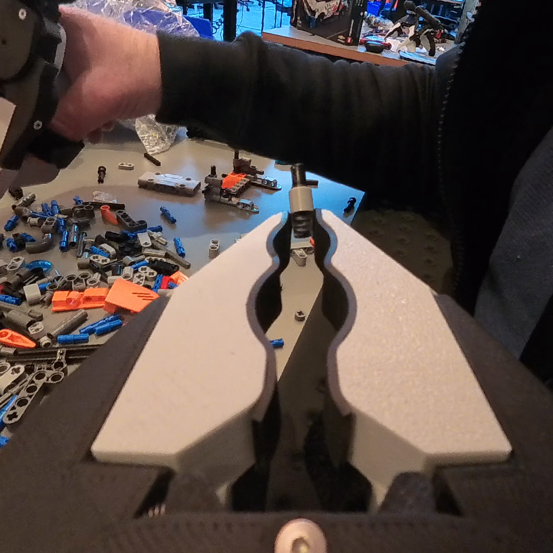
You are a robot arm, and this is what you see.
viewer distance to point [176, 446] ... 0.067 m
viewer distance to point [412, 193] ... 0.392 m
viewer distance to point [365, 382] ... 0.074 m
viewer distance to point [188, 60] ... 0.311 m
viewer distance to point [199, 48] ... 0.314 m
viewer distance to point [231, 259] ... 0.107 m
